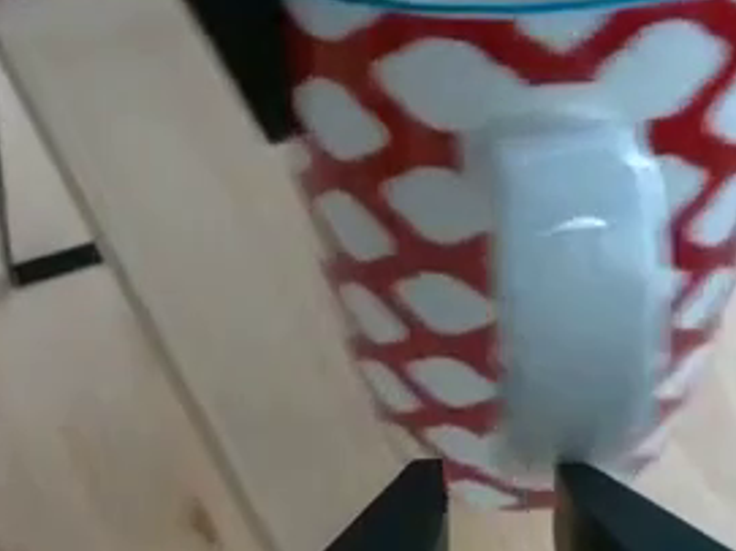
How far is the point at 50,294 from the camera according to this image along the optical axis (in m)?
0.395

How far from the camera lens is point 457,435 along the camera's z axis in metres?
0.164

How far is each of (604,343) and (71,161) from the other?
194 millimetres

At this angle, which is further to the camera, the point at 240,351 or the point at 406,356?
the point at 240,351

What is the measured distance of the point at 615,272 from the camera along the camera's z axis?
0.098 m

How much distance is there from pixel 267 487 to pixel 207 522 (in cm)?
15.4

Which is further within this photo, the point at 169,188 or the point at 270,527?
the point at 169,188

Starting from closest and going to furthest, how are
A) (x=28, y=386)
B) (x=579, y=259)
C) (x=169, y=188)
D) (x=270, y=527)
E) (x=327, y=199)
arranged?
(x=579, y=259) < (x=327, y=199) < (x=270, y=527) < (x=169, y=188) < (x=28, y=386)

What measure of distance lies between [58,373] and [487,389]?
271 mm

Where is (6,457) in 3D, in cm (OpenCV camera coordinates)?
(-13.9, 7.1, 35.0)

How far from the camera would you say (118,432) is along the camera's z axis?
366mm

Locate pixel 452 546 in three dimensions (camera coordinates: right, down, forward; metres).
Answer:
(0.021, 0.068, 0.214)

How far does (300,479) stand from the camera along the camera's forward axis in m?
0.217

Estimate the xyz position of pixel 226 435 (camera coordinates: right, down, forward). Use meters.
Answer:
(-0.034, 0.040, 0.219)

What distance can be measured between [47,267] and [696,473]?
0.949 feet

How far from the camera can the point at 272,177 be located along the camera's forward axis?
0.267m

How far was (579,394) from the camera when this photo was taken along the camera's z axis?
101 mm

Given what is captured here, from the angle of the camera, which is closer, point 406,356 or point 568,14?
point 568,14

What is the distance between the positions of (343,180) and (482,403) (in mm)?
47

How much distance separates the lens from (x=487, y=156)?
0.108 meters

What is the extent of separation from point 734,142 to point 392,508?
0.250 ft

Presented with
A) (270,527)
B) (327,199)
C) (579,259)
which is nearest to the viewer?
(579,259)

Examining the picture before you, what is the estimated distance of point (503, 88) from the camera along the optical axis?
11.2cm
